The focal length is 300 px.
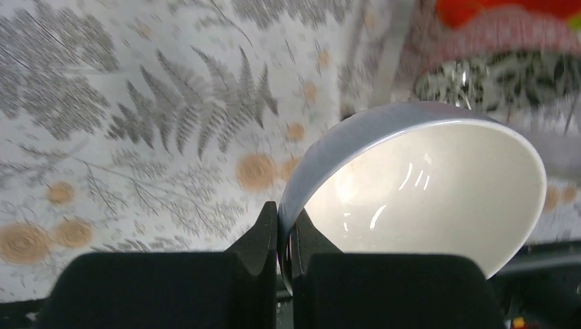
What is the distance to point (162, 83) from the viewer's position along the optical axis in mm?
262

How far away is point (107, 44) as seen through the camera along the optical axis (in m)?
0.247

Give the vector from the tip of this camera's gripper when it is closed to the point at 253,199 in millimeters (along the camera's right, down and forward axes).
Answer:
(-37, 14, 153)

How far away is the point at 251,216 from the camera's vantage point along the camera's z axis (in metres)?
0.305

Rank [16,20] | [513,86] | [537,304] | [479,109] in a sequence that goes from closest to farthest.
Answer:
[16,20]
[513,86]
[479,109]
[537,304]

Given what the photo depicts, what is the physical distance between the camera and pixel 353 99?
0.309 metres

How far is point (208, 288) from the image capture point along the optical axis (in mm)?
32

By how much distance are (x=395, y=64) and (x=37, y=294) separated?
16.39 inches

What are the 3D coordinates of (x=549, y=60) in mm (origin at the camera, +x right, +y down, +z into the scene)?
(199, -83, 225)

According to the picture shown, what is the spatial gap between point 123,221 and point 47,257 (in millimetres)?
72

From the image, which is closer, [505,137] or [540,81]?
[505,137]

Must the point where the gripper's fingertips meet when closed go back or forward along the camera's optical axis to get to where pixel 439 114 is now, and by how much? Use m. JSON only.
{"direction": "back", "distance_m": 0.045}

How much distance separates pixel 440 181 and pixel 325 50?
0.187 meters

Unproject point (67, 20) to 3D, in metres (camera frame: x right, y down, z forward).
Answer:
(-0.183, -0.120, 0.237)

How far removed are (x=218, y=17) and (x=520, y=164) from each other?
0.830 ft

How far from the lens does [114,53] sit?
249mm

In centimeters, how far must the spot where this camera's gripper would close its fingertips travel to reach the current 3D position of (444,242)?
9.2

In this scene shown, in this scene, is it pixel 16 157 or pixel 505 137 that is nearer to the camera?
pixel 505 137

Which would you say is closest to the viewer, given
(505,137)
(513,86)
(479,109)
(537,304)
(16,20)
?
(505,137)

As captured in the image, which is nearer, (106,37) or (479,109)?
(106,37)

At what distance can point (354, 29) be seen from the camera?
0.296 meters

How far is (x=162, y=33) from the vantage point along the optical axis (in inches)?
10.04

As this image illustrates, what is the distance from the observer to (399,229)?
17.3cm

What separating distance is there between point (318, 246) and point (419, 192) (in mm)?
104

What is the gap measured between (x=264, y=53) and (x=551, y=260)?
50.0 cm

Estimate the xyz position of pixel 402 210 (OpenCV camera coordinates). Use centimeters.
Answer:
(6.5, 2.5, 17.3)

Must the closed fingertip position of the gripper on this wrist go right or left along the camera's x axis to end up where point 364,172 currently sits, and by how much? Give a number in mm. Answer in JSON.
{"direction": "right", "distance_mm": 43}
